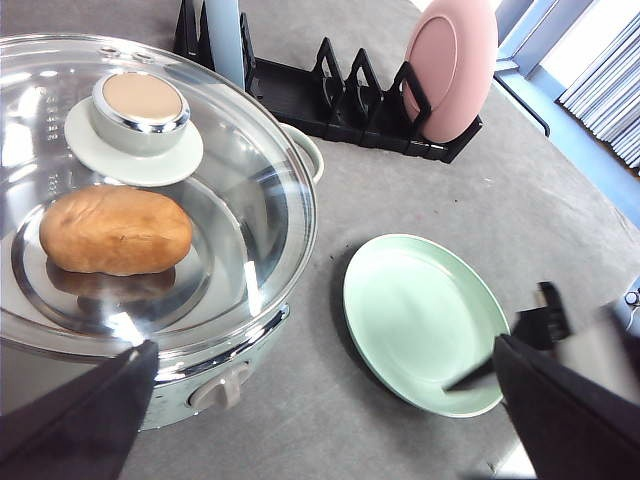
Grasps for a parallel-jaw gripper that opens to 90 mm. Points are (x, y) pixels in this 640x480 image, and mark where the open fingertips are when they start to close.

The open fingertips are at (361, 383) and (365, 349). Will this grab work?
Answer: No

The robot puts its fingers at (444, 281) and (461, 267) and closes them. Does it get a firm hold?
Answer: Yes

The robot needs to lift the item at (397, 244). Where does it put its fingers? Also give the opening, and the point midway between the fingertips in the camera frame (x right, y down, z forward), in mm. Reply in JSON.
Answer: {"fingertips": [[354, 379], [371, 353]], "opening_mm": 34, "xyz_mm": [28, 118, 422]}

